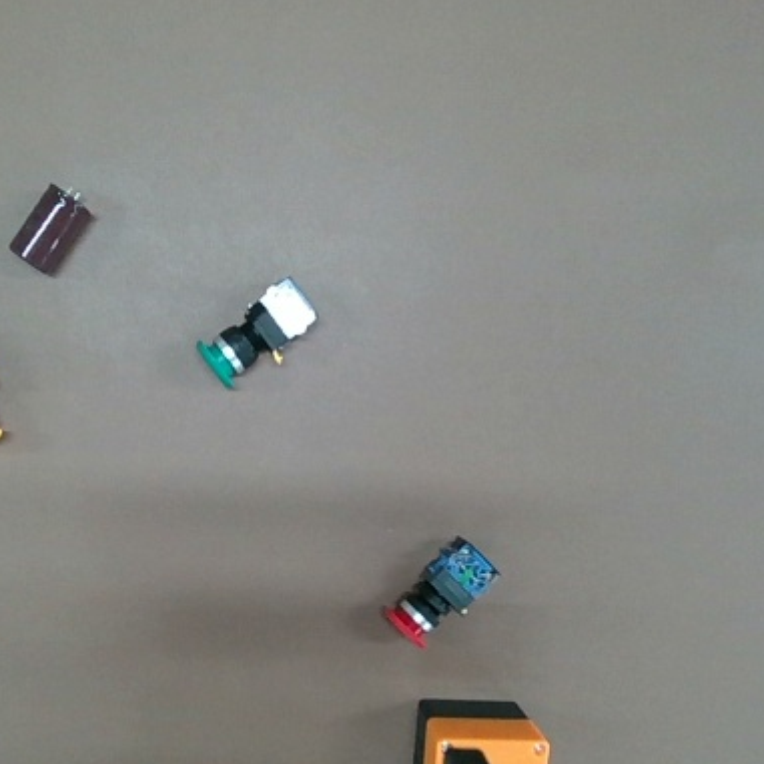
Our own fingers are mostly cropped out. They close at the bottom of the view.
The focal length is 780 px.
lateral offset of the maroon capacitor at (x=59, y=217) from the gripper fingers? From here, 12.3 centimeters to the left.
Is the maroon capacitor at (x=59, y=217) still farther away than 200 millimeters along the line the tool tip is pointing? Yes
